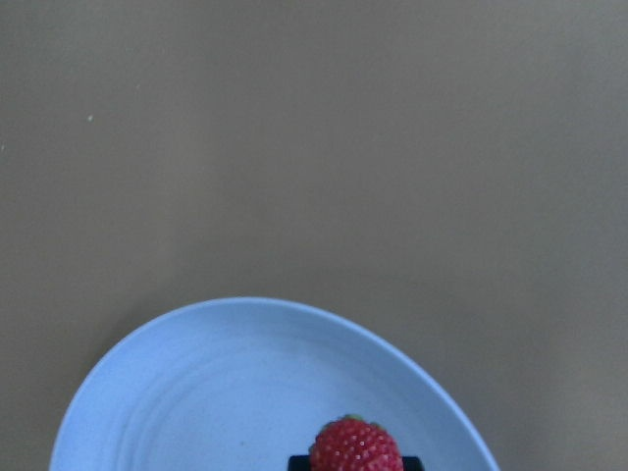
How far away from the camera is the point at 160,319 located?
215 millimetres

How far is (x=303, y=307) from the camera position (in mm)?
199

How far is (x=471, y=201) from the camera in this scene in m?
0.208

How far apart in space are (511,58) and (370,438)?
0.173 metres

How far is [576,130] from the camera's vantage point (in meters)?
0.198

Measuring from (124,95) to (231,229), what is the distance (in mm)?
100

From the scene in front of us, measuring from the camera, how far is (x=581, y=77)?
0.198 m

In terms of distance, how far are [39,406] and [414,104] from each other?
27.4 cm

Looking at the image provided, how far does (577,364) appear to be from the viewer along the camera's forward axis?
0.643ft

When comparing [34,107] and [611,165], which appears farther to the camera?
[34,107]

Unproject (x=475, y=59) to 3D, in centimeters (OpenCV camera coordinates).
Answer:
(7.4, -8.1, 20.9)

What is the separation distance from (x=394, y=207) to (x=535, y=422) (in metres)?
0.114

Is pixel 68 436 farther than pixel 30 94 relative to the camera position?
No

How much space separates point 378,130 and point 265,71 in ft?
0.222

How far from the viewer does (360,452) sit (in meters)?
0.128

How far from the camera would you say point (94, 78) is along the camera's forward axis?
0.262m

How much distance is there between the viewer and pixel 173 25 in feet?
0.819

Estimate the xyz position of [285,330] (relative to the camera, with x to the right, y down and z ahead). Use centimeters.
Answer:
(-1.4, 4.6, 21.5)

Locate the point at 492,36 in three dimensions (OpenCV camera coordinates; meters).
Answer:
(0.081, -0.090, 0.207)

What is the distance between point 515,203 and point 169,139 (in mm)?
180

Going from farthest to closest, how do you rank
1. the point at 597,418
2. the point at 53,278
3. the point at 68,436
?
the point at 53,278 → the point at 68,436 → the point at 597,418

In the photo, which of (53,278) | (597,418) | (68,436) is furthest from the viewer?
(53,278)

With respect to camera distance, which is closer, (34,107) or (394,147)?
(394,147)
